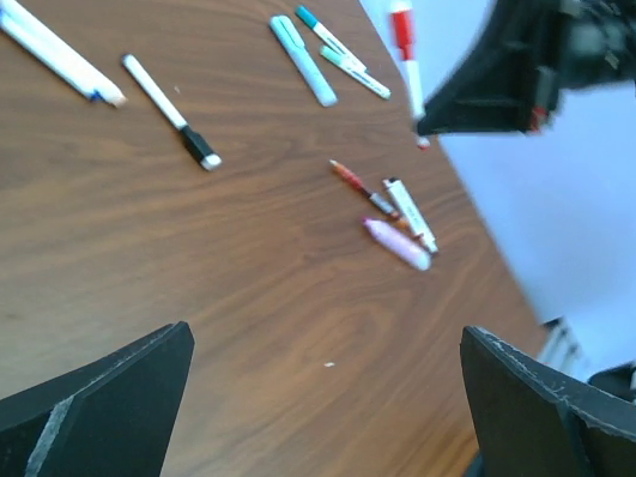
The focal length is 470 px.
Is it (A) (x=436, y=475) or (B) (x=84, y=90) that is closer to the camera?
(B) (x=84, y=90)

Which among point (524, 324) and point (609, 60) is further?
point (524, 324)

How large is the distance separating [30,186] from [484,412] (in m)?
0.295

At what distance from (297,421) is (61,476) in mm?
277

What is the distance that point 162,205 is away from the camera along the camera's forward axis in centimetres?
35.4

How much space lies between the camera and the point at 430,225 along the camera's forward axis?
0.603 m

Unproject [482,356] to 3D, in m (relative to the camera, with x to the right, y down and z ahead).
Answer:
(0.045, 0.032, 0.123)

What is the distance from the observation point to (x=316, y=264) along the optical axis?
0.433 meters

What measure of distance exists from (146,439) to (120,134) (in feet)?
0.956

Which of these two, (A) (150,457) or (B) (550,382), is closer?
(B) (550,382)

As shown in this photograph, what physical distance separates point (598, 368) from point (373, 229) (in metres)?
0.498

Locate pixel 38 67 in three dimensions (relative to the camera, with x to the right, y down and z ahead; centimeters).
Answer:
(-19.3, -11.8, 34.0)

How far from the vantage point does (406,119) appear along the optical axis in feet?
2.297

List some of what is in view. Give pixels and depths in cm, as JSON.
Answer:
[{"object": "red-brown pen", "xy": [361, 187], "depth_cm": 52.6}, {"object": "pink pen", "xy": [397, 245], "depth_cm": 51.6}, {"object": "white pen", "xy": [411, 215], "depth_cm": 56.7}]

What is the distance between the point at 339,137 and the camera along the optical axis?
1.821ft

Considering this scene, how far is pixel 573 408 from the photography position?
7.9cm

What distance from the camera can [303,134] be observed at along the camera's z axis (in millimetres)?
510

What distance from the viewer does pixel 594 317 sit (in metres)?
0.700
